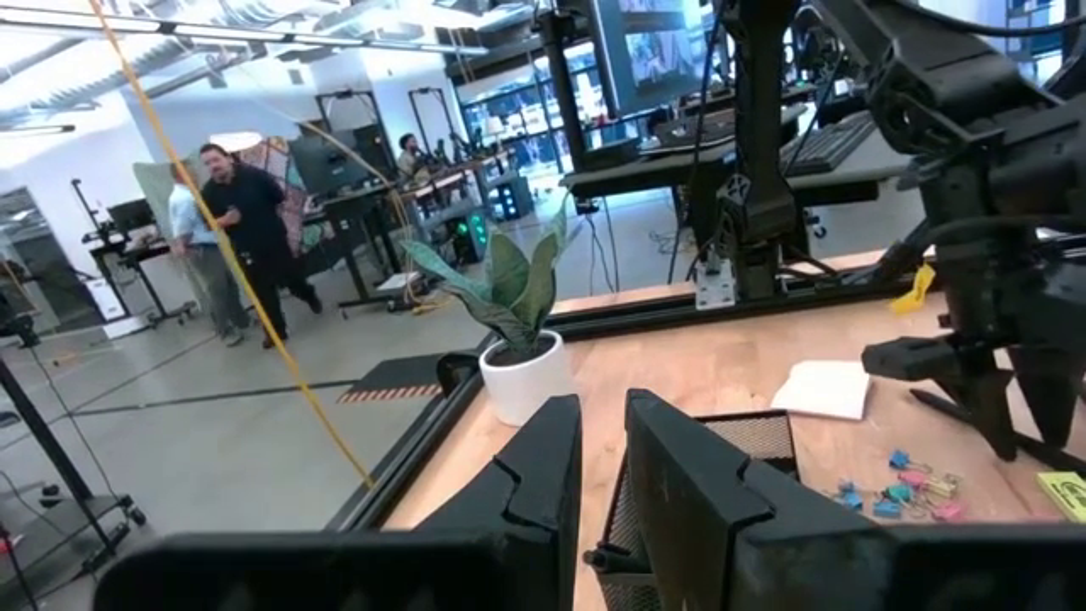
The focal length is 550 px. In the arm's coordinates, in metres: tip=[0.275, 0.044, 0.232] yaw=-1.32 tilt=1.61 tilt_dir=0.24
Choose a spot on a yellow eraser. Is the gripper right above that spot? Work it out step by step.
Yellow eraser: pixel (1061, 484)
Going straight down, the gripper lands: below the image
Error right in the image ~ 0.268 m
Error up in the image ~ 0.200 m
Image right, in the arm's axes = (cos(yaw), sin(yaw)) = (cos(-1.32), sin(-1.32)) = (0.248, -0.969)
Image up, in the arm's axes = (-sin(yaw), cos(yaw)) = (0.969, 0.248)
Move = error right * image right + error up * image up = 0.268 * (0.248, -0.969) + 0.200 * (0.969, 0.248) = (0.260, -0.210) m
New position = tip + move = (0.275, 0.044) + (0.260, -0.210) = (0.535, -0.166) m
Distance to move = sqrt(0.260**2 + (-0.210)**2) = 0.334 m
Lined up (within 0.02 m)? 0.334 >= 0.02, so no
